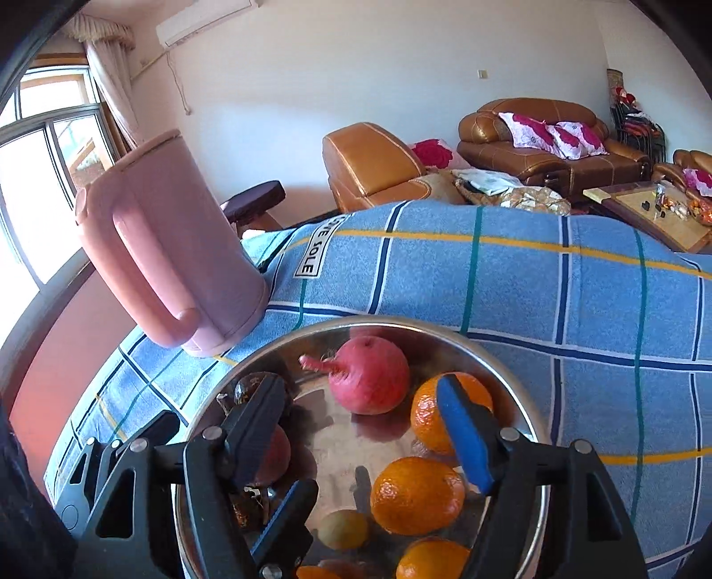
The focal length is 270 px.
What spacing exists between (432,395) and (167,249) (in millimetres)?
233

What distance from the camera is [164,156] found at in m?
0.165

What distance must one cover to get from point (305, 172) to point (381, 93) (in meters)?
0.935

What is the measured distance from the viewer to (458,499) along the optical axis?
0.327ft

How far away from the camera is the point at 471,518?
109 mm

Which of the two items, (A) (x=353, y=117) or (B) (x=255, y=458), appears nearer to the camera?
(B) (x=255, y=458)

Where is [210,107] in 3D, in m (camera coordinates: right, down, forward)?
(-1.176, -1.577, 1.487)

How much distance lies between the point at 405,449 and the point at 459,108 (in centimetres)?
263.8

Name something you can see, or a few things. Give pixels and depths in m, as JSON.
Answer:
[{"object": "metal bowl", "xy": [340, 453], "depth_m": 0.164}, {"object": "pink jug", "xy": [178, 250], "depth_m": 0.201}]

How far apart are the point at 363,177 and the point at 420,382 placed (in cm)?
97.2

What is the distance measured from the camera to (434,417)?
13.3 cm

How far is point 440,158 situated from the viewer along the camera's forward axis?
1503 millimetres

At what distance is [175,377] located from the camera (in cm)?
25.5

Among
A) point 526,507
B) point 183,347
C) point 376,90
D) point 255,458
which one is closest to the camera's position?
point 526,507

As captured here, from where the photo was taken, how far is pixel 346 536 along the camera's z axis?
10.6cm

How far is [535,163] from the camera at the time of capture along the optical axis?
1.340 meters

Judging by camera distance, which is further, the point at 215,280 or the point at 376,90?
the point at 376,90

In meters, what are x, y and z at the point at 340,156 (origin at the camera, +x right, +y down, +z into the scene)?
(-0.079, -0.643, 1.050)
